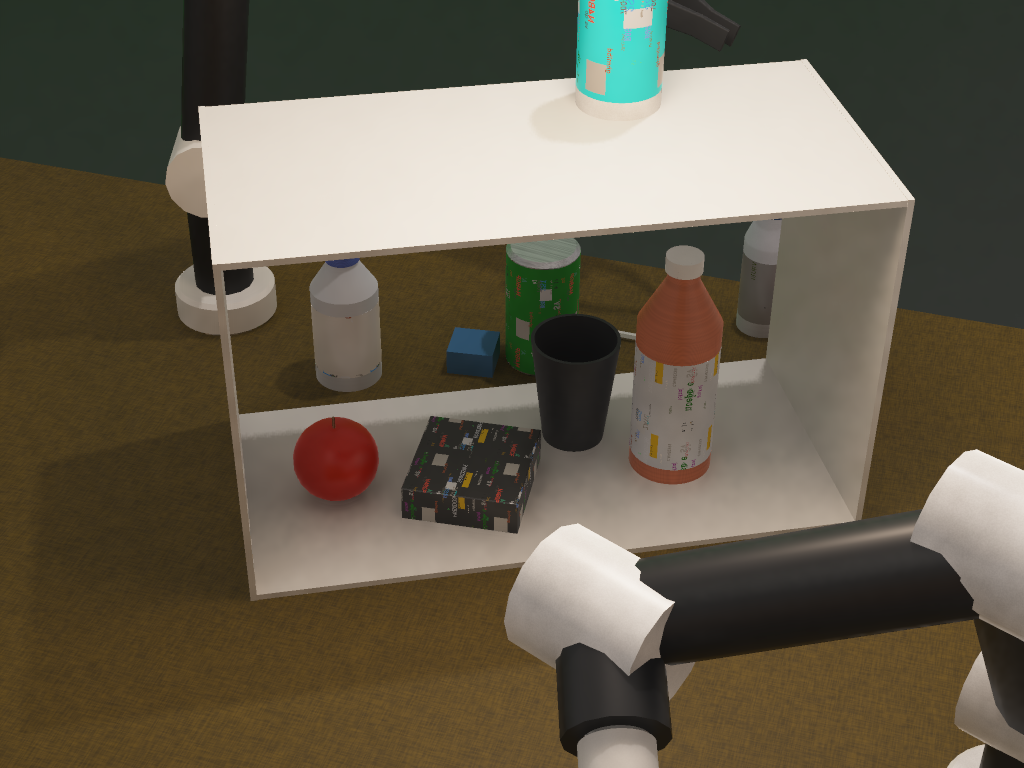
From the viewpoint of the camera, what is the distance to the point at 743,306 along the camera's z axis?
1573 mm

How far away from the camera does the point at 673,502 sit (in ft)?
4.51

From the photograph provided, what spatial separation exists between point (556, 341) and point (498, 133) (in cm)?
23.0

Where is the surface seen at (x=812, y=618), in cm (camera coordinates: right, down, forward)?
(15.3, 12.0, 85.8)

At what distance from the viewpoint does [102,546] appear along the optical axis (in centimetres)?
133.5

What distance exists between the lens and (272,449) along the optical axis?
56.28 inches

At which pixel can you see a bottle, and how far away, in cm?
(676, 374), 133.0 cm

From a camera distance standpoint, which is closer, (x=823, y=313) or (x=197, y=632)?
(x=197, y=632)

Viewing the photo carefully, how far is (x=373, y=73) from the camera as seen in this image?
3.50 m

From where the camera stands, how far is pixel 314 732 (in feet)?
3.87

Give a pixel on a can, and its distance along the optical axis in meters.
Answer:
(538, 292), 1.468 meters

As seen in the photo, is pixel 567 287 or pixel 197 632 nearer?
pixel 197 632

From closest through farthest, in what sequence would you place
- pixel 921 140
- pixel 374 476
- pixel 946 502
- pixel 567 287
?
pixel 946 502 < pixel 374 476 < pixel 567 287 < pixel 921 140

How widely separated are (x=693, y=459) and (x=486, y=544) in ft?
0.62

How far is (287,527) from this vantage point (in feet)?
4.42

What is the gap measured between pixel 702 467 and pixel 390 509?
10.28 inches

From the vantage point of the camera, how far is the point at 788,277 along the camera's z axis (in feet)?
4.78

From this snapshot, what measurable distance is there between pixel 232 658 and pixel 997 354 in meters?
0.77

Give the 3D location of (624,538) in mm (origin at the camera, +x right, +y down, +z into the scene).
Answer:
(90, 123, 1340)
